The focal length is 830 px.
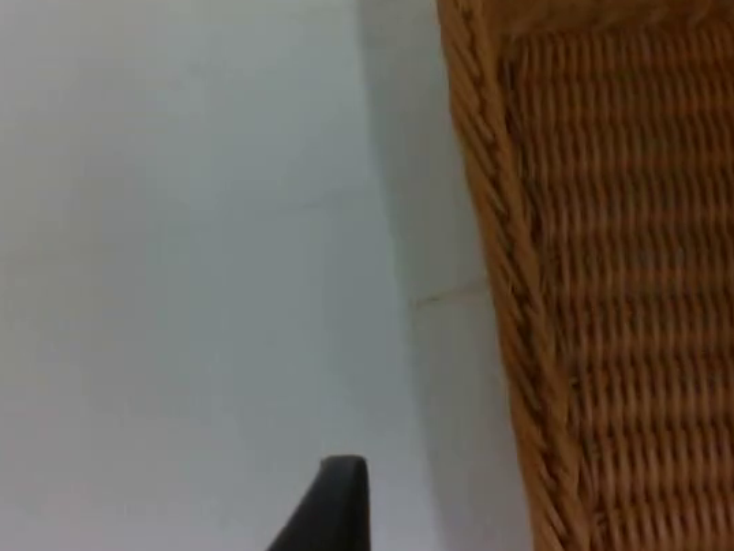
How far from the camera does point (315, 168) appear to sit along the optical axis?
32.4 cm

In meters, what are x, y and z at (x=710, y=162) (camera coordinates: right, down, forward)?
(0.132, -0.043, 0.320)

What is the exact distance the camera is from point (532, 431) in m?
0.241

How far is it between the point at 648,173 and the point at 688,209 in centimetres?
2.0

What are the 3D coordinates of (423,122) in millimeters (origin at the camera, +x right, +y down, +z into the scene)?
(23, -62, 336)

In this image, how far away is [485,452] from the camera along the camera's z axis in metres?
0.292

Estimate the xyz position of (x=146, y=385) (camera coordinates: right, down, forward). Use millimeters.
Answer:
(-75, 38, 289)

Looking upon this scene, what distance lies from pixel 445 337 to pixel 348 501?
6.97 inches

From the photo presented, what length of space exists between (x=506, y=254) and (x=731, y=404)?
4.15 inches

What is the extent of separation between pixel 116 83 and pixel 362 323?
134 mm

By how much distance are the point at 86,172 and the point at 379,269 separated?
0.374 ft

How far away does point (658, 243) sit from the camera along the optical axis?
0.309 meters

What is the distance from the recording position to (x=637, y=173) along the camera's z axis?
0.316 m

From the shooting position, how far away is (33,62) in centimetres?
32.9

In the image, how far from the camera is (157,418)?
0.938 ft

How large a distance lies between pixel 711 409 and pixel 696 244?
6.1cm

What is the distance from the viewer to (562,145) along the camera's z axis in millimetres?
317

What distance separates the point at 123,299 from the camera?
11.78 inches
